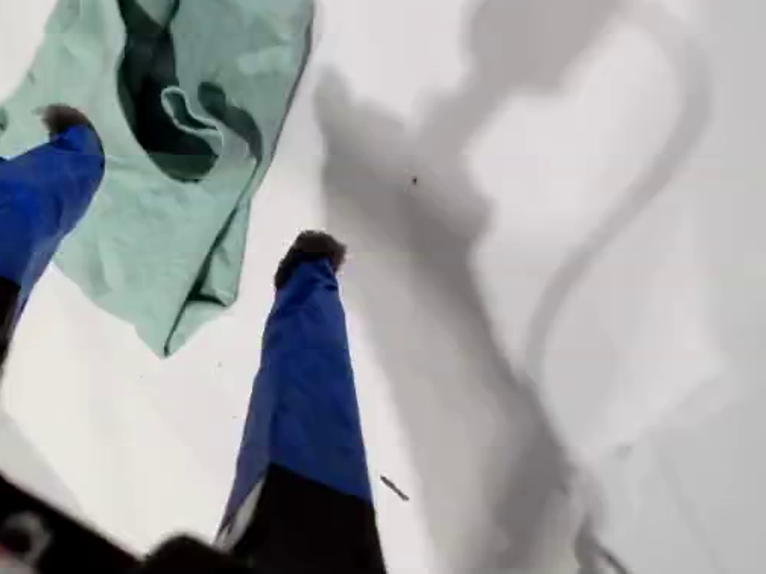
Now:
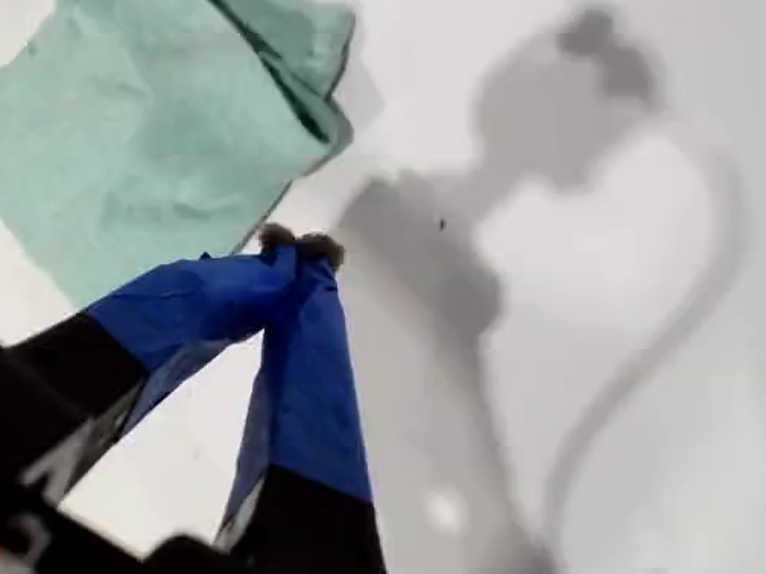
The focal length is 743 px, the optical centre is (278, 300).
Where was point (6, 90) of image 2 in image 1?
[16, 121]
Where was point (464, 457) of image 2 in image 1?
[469, 367]
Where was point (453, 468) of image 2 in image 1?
[461, 378]
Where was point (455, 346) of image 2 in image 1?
[445, 273]
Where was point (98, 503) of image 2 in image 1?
[157, 471]
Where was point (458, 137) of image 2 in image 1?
[418, 90]
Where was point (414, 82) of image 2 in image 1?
[373, 49]
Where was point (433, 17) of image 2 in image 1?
out of view
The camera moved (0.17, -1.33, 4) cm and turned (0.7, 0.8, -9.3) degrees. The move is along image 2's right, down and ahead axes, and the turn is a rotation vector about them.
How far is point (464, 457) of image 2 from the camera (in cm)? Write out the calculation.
Same point in image 1: (469, 367)
Lens distortion: small
Without the rotation = (469, 367) rotated by (-0.7, -0.8, 9.3) degrees = (444, 405)
Parallax in y = 405 - 457 = -52 px
Pixels from centre = 405 - 300 = 105 px
Depth = (focal length * move down - pixels from centre * move ahead) / parallax = (743 * (-1.33) - 105 * 4) / (-52) = (-988.19 - 420) / (-52) = -1408.19 / (-52) = 27.1 cm
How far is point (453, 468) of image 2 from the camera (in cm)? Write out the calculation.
Same point in image 1: (461, 378)
Lens distortion: small
Without the rotation = (461, 378) rotated by (-0.7, -0.8, 9.3) degrees = (435, 415)
Parallax in y = 415 - 468 = -53 px
Pixels from centre = 415 - 300 = 115 px
Depth = (focal length * move down - pixels from centre * move ahead) / parallax = (743 * (-1.33) - 115 * 4) / (-53) = (-988.19 - 460) / (-53) = -1448.19 / (-53) = 27.3 cm
